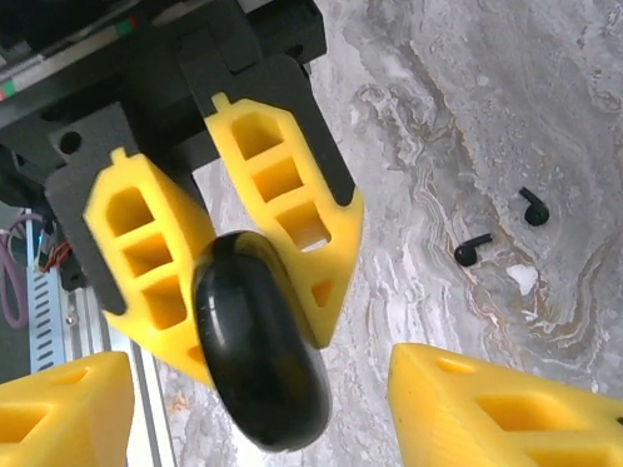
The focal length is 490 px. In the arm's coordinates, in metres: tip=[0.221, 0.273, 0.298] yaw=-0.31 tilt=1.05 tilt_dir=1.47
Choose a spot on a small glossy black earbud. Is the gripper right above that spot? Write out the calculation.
Small glossy black earbud: at (537, 214)
Spot straight below the gripper: (259, 369)
Gap right in the picture: about 0.119 m
Gap up in the picture: about 0.149 m
Picture right, in the arm's axes = (cos(yaw), sin(yaw)) = (cos(-0.31), sin(-0.31)) = (0.952, -0.305)
Picture up, in the arm's axes = (-sin(yaw), cos(yaw)) = (0.305, 0.952)
Move = gap right * picture right + gap up * picture up = 0.119 * (0.952, -0.305) + 0.149 * (0.305, 0.952) = (0.159, 0.106) m
Goal = tip + move = (0.221, 0.273) + (0.159, 0.106) = (0.380, 0.379) m
Distance to move = sqrt(0.159^2 + 0.106^2) = 0.191 m
Lined up (within 0.02 m)? 0.191 >= 0.02, so no
